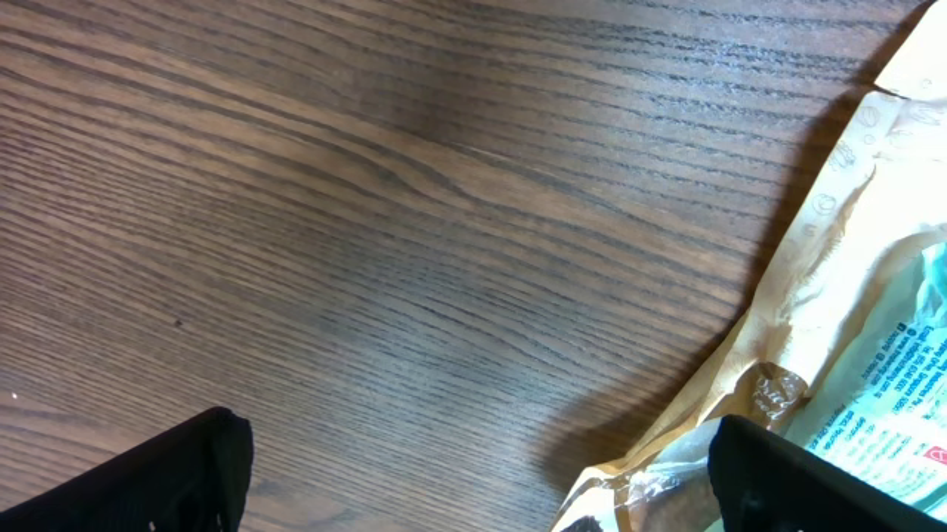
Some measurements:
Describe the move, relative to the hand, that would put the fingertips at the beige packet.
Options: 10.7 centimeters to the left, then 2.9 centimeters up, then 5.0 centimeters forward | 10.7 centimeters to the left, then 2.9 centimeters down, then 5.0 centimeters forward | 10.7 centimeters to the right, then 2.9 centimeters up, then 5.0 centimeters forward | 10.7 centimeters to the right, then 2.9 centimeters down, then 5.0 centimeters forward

10.7 centimeters to the right, then 2.9 centimeters up, then 5.0 centimeters forward

